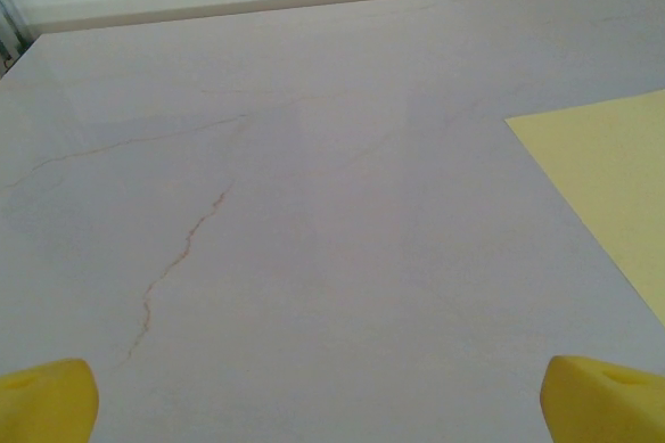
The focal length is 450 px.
Prompt: In which direction and by how much should the end effector translate sideways to align with the yellow paper sheet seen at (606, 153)? (in metres) Use signs: + is left.
Response: -0.149

Prompt: Advance the TCP 0.07 meters along its approach direction: would it remain short of the yellow paper sheet? Answer yes or no.
Response: yes

